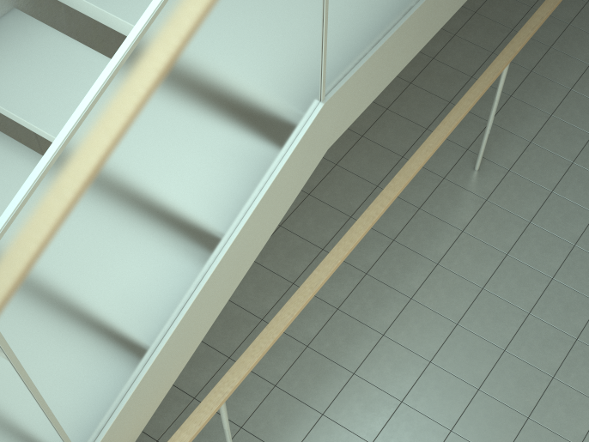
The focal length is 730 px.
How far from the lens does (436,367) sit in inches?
163

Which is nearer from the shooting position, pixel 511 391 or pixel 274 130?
pixel 274 130

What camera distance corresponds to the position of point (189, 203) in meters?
2.53

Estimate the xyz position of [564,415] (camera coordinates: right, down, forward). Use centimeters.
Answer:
(152, 104, 393)

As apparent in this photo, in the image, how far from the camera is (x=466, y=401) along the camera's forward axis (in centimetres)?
400

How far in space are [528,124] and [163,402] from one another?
127 inches

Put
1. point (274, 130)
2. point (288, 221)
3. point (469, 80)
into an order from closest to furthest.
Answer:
point (274, 130)
point (288, 221)
point (469, 80)

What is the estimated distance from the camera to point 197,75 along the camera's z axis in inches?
91.0

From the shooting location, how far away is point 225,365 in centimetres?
416

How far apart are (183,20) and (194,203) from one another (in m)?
0.59

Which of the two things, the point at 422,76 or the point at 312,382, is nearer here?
the point at 312,382

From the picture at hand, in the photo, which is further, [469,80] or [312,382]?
[469,80]

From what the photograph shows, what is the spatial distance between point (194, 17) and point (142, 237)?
2.02ft

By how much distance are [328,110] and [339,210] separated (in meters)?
1.90

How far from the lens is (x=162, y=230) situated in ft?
8.05

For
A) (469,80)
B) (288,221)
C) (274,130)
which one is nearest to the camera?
(274,130)

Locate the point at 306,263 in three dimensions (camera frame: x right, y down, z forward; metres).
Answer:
(0.07, 0.25, 4.66)

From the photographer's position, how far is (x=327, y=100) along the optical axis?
10.0 feet

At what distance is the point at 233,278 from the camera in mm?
2972

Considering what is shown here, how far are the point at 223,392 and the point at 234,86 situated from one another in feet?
4.08

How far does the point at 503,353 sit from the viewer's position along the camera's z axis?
4.22m

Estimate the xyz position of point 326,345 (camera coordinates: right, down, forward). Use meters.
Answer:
(0.18, 0.69, 4.25)

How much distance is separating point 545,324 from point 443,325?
24.6 inches
